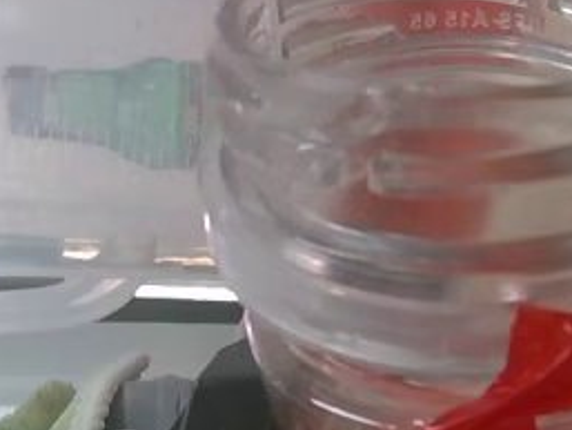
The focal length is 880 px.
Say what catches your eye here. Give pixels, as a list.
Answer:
- bottle (468, 165)

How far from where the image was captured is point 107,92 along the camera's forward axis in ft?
0.90

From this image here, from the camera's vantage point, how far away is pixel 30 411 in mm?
310

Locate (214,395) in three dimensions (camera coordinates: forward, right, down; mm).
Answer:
(70, -5, 14)

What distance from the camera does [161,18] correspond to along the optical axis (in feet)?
0.91

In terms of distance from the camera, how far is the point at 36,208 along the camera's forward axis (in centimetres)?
28.3

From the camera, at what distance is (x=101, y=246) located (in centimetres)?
29.4

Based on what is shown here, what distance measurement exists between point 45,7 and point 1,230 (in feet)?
0.23

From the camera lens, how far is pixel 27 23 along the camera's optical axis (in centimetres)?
27.0

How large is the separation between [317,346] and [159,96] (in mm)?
222

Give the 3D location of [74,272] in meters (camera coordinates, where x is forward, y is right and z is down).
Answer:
(0.302, -0.070, 0.019)

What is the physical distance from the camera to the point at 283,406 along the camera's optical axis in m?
0.07

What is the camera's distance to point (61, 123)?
27.4 cm
